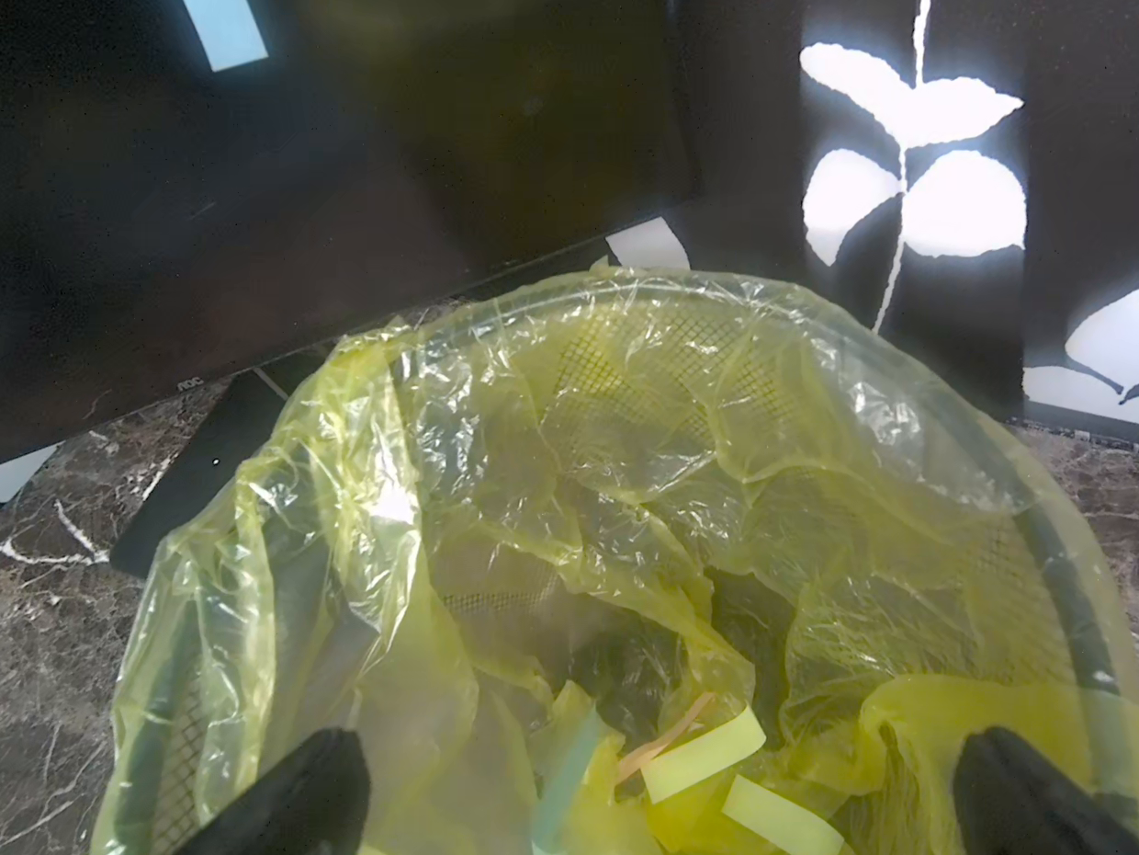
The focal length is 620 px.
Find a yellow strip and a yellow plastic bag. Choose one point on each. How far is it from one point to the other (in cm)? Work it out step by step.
Yellow strip: pixel (719, 747), depth ≈ 33.0 cm
Yellow plastic bag: pixel (591, 502), depth ≈ 28.7 cm
Gap in the image plane ≈ 14.3 cm
Depth gap = 33.0 - 28.7 = 4.3 cm
Total distance = √(gap in the image plane² + depth gap²) = √(14.3² + 4.3²) = 14.9 cm
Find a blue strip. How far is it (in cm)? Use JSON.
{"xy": [217, 1], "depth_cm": 22.0}
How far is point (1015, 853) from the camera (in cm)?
7.8
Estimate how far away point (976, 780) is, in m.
0.087
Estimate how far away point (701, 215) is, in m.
0.482
